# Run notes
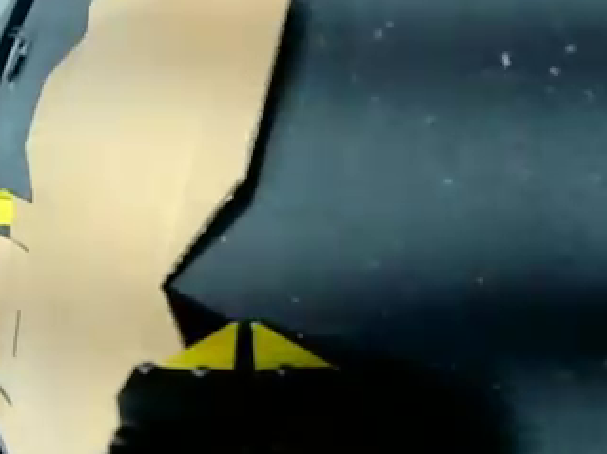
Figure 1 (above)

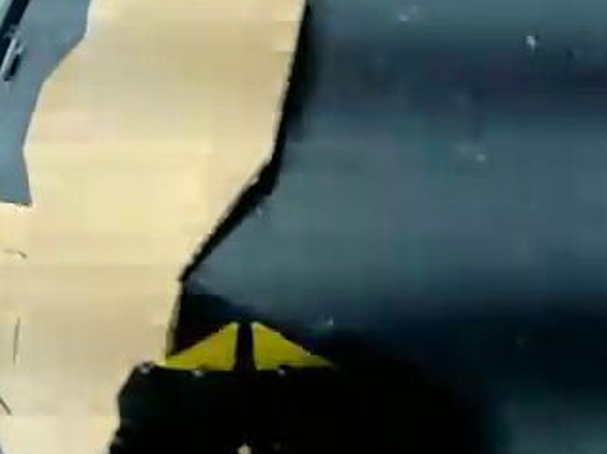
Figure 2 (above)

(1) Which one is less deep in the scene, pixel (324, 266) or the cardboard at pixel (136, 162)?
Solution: Pixel (324, 266).
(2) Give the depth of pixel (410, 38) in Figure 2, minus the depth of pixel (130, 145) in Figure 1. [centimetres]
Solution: -6.9 centimeters.
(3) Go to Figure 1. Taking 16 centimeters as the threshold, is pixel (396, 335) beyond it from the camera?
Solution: No.
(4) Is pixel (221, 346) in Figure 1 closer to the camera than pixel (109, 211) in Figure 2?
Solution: Yes.
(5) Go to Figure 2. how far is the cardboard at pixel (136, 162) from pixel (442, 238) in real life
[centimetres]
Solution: ~12.9 centimeters.
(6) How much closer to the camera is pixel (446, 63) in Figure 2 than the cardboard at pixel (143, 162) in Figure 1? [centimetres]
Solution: 6.6 centimeters.
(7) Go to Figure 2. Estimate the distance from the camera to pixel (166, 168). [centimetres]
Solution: ~14.3 centimeters.
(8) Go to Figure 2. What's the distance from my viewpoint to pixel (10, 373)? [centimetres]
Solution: ~23.1 centimeters.
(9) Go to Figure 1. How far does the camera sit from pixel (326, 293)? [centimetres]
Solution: ~9.8 centimeters.
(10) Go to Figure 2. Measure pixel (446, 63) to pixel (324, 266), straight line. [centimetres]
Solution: ~6.0 centimeters.
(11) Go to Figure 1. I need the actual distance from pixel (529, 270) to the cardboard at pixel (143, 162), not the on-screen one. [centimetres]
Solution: ~14.5 centimeters.
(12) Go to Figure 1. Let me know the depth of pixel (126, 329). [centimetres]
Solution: ~14.6 centimeters.
